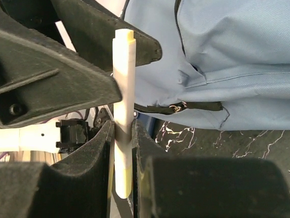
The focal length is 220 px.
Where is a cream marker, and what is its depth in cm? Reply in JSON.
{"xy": [124, 71], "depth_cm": 12.2}
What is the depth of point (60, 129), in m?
0.498
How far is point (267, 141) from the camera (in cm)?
28.7
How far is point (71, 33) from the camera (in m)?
0.176
